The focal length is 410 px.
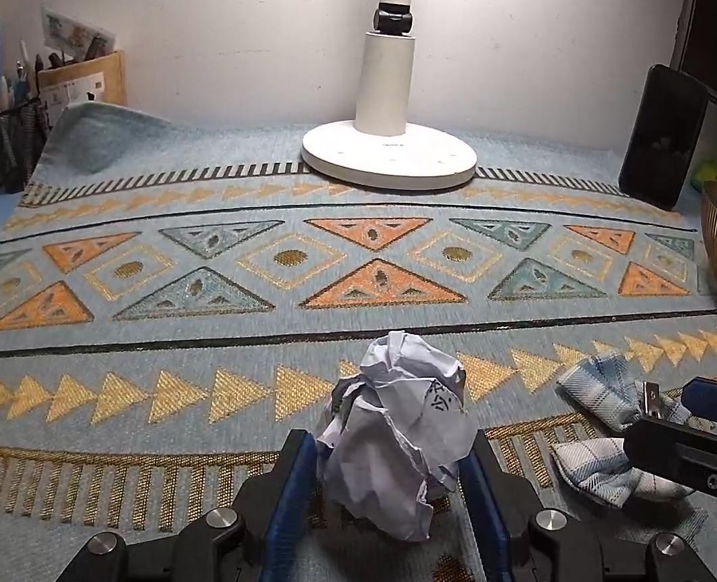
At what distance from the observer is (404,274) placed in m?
0.22

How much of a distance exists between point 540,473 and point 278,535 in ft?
0.34

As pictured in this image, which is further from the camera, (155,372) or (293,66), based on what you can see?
(293,66)

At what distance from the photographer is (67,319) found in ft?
0.59

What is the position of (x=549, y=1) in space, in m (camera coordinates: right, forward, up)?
(0.203, 0.341, 0.333)

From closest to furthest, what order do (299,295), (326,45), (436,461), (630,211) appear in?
1. (436,461)
2. (299,295)
3. (630,211)
4. (326,45)

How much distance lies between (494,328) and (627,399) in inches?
2.85

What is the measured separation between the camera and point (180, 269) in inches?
8.44

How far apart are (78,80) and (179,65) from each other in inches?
4.33

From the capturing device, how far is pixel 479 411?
152 mm

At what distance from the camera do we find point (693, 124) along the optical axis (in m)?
0.30

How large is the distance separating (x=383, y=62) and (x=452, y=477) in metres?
0.33

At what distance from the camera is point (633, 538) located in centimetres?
10.5

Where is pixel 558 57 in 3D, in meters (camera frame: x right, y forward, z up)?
(0.224, 0.385, 0.280)

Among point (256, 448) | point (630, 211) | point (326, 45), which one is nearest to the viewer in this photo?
point (256, 448)

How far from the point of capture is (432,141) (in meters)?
0.36

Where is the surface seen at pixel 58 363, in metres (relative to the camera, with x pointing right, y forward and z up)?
(-0.143, 0.156, -0.029)

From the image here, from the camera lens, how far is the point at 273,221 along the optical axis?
25.8 cm

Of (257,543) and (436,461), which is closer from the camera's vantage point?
(257,543)

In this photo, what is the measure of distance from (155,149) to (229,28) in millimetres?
141

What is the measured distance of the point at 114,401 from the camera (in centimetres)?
14.3

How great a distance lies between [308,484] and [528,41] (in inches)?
18.79

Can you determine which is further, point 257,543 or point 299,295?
point 299,295
